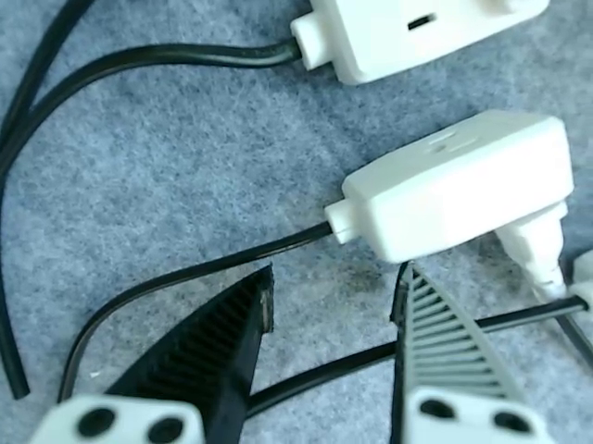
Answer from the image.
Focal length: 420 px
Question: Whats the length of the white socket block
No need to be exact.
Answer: 6 cm

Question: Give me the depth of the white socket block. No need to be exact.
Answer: 9 cm

